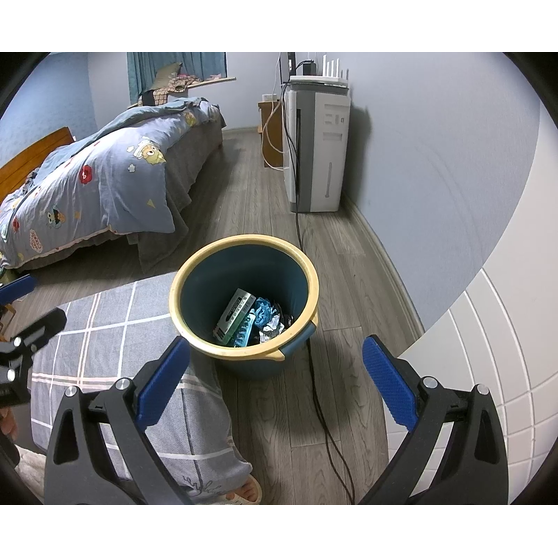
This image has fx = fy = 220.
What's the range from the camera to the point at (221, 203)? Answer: 107.5 cm
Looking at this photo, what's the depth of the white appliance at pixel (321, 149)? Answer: 74.6 cm
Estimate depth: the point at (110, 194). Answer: 52.2 cm
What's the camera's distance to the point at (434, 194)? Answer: 38.9 cm
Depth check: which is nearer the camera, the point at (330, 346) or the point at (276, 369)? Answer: the point at (276, 369)
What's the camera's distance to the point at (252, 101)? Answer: 216.5 cm
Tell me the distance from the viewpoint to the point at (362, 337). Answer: 56.5 cm
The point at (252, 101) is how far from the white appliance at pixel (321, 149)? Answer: 244.0 cm
